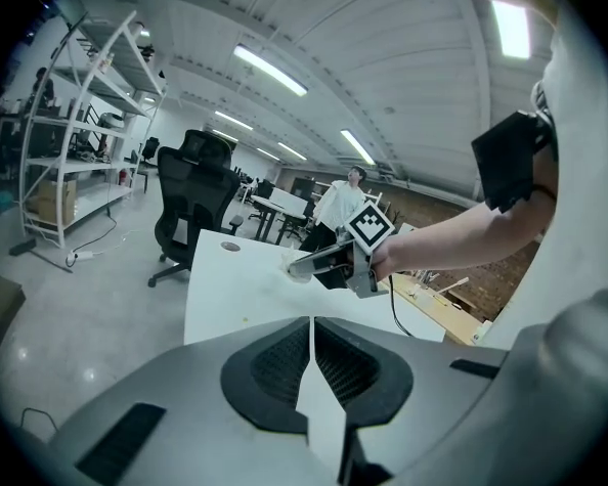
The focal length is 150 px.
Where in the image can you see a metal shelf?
(76, 137)

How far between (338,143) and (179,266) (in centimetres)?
444.0

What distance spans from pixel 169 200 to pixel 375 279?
1075 millimetres

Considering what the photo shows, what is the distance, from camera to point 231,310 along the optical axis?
0.745 ft

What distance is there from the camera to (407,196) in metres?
3.49

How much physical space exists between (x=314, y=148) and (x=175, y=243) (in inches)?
199.52

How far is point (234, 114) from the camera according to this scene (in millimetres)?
3886

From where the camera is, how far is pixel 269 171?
5.70 metres

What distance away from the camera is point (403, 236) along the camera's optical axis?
0.24 m

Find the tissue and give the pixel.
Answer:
(300, 277)

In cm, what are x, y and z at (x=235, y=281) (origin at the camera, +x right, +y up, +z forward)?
(-14.0, -8.0, 30.0)

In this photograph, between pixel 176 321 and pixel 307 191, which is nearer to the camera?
pixel 176 321

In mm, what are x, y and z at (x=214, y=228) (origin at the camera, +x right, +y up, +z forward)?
(-552, 88, 881)

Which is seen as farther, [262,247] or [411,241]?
[262,247]

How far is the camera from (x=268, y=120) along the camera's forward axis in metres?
3.80

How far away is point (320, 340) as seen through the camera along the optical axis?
0.10 metres

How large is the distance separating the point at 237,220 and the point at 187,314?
1116mm

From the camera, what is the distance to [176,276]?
1126mm

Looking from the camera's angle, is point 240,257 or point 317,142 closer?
point 240,257
